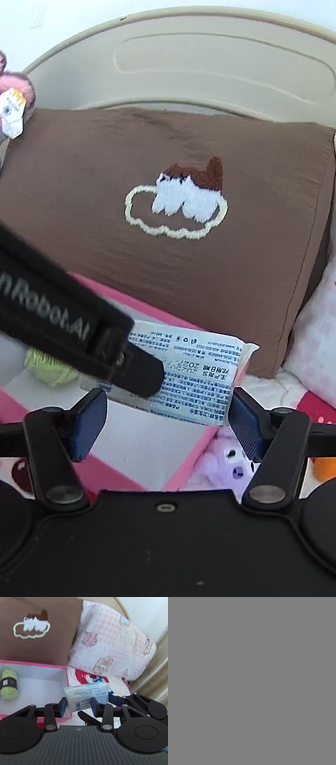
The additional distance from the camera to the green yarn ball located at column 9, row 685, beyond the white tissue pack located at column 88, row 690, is 116 millimetres.
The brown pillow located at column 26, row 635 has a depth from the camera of 292 millimetres.
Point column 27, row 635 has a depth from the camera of 294 millimetres.
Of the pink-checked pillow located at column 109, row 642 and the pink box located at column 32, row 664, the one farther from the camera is the pink-checked pillow.
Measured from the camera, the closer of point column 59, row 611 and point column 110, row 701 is point column 110, row 701.
